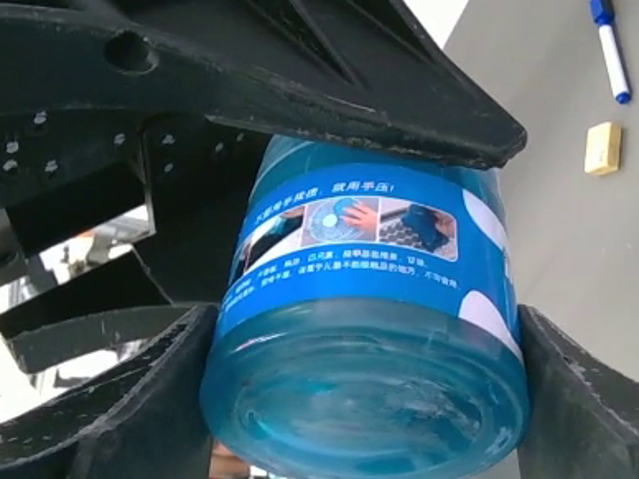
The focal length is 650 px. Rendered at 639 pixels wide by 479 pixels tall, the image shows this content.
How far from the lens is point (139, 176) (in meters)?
0.191

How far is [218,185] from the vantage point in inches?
8.07

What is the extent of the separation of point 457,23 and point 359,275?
699mm

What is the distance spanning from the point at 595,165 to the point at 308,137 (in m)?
0.362

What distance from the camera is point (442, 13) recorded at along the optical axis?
31.51 inches

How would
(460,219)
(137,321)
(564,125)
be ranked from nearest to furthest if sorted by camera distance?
(460,219), (137,321), (564,125)

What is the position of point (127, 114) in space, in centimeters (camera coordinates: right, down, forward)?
(-4.7, -3.1, 16.6)

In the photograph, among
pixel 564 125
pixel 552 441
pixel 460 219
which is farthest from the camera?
pixel 564 125

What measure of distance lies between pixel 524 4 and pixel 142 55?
1.856ft

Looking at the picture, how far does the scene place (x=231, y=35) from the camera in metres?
0.137

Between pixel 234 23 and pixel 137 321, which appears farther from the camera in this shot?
pixel 137 321

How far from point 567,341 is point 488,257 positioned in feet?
0.072

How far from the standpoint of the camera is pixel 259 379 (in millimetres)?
115

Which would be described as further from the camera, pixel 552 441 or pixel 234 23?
pixel 234 23

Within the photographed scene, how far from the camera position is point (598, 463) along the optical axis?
0.263ft

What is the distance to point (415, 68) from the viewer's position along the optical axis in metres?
0.141

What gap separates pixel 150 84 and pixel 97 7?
1.7cm

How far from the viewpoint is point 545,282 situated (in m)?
0.476

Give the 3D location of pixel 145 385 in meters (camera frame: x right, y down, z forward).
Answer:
(-0.025, 0.022, 0.099)

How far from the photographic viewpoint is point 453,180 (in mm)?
133

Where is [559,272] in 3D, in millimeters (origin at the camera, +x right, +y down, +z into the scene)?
(178, 25, 464)

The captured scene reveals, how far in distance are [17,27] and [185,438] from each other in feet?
0.245
